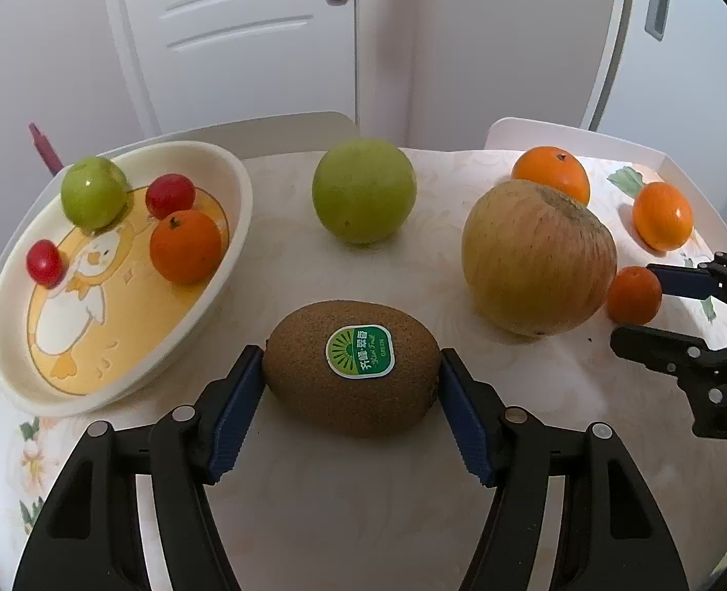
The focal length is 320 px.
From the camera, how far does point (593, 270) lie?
91 millimetres

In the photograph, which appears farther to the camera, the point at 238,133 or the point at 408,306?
the point at 238,133

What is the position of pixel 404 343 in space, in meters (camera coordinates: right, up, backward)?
(0.013, -0.015, -0.098)

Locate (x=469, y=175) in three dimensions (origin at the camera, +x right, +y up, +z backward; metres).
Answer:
(0.077, 0.085, -0.207)

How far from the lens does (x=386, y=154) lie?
0.141 meters

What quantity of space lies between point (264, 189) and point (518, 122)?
0.656ft

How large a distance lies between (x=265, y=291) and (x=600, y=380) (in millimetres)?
175

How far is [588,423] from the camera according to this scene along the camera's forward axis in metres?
0.110

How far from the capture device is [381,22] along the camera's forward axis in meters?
0.701

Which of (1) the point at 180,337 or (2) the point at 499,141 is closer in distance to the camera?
(1) the point at 180,337

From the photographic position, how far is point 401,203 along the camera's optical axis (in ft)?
0.475

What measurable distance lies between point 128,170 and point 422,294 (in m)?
0.226

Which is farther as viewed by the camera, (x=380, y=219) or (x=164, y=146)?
(x=164, y=146)

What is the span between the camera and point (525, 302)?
0.106 m

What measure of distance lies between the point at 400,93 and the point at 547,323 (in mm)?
1090

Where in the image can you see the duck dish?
(19, 383)

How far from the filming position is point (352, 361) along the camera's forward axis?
9.2 cm

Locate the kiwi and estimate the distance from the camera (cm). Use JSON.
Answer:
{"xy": [352, 366], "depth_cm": 9.2}

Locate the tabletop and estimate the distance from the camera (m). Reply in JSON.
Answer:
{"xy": [353, 497], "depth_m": 0.099}

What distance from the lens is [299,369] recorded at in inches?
3.75
